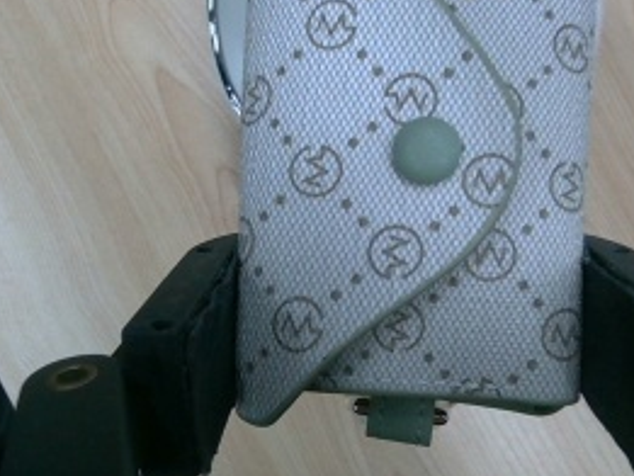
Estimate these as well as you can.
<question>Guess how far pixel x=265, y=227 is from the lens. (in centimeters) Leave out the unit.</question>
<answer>7.6</answer>
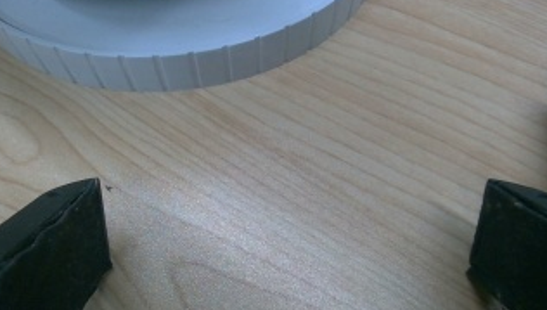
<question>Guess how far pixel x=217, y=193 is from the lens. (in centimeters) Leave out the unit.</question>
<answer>10.3</answer>
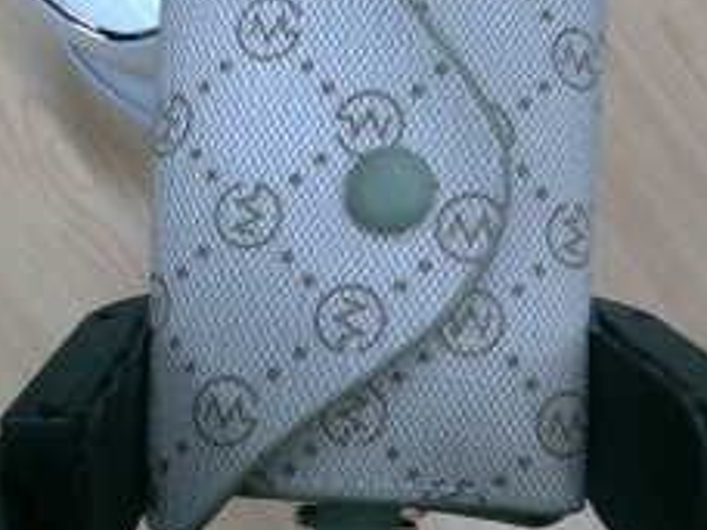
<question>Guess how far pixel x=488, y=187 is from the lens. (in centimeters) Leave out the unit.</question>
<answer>7.4</answer>
